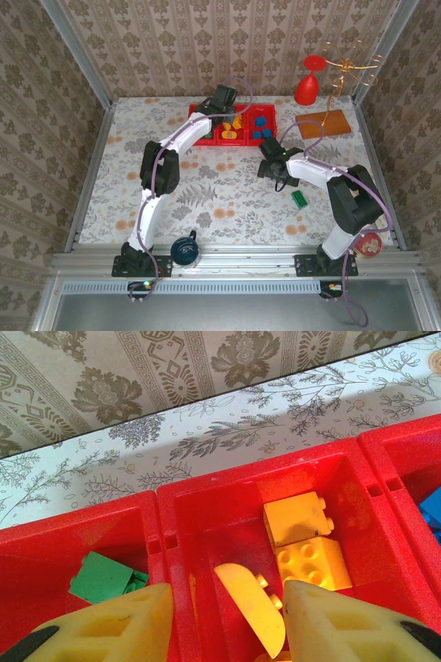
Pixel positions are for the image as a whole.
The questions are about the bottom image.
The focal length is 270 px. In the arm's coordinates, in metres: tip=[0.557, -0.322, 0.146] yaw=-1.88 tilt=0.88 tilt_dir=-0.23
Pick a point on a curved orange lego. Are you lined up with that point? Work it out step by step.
Curved orange lego: at (251, 607)
Spot straight below the gripper: (241, 605)
Error right in the picture ≈ 0.007 m
Error up in the picture ≈ -0.001 m
Picture right, in the arm's axes = (cos(yaw), sin(yaw)) = (cos(-1.88), sin(-1.88)) = (-0.304, -0.953)
Picture up, in the arm's axes = (-sin(yaw), cos(yaw)) = (0.953, -0.304)
Move = error right × picture right + error up × picture up = 0.007 × (-0.304, -0.953) + (-0.001) × (0.953, -0.304) = (-0.003, -0.006) m
Target = tip + move = (0.557, -0.322) + (-0.003, -0.006) = (0.554, -0.328) m
Distance to move = √((-0.003)² + (-0.006)²) = 0.007 m
Lined up (within 0.02 m)? 0.007 < 0.02, so yes
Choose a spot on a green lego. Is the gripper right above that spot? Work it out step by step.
Green lego: at (102, 577)
Spot straight below the gripper: (241, 605)
Error right in the picture ≈ -0.097 m
Error up in the picture ≈ 0.019 m
Picture right, in the arm's axes = (cos(yaw), sin(yaw)) = (cos(-1.88), sin(-1.88)) = (-0.304, -0.953)
Picture up, in the arm's axes = (-sin(yaw), cos(yaw)) = (0.953, -0.304)
Move = error right × picture right + error up × picture up = -0.097 × (-0.304, -0.953) + 0.019 × (0.953, -0.304) = (0.048, 0.087) m
Target = tip + move = (0.557, -0.322) + (0.048, 0.087) = (0.605, -0.235) m
Distance to move = √(0.048² + 0.087²) = 0.099 m
Lined up (within 0.02 m)? 0.099 ≥ 0.02, so no
